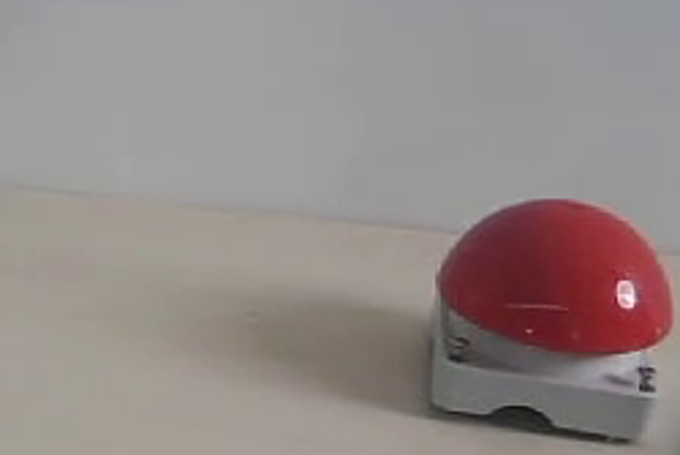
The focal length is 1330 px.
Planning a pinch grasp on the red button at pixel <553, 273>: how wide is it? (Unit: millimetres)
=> 86 mm
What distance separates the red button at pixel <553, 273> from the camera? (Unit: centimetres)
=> 50.9 cm
